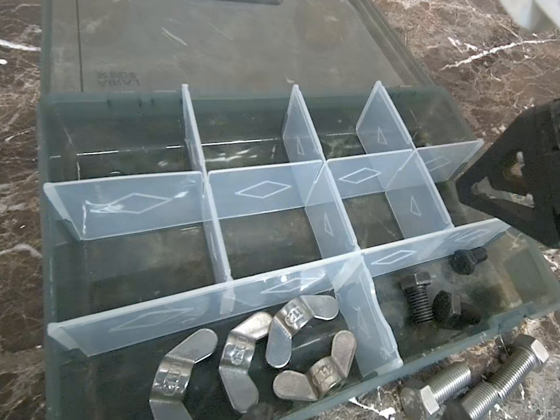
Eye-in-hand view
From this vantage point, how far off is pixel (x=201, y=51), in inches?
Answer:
13.9 inches
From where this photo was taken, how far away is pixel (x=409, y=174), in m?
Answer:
0.268 meters
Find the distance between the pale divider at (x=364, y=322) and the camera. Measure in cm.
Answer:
21.7 centimeters
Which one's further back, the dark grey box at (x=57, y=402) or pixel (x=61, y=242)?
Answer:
pixel (x=61, y=242)
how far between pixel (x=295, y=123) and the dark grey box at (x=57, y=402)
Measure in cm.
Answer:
19.7 centimeters
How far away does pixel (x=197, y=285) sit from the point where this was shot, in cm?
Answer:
24.8 centimeters
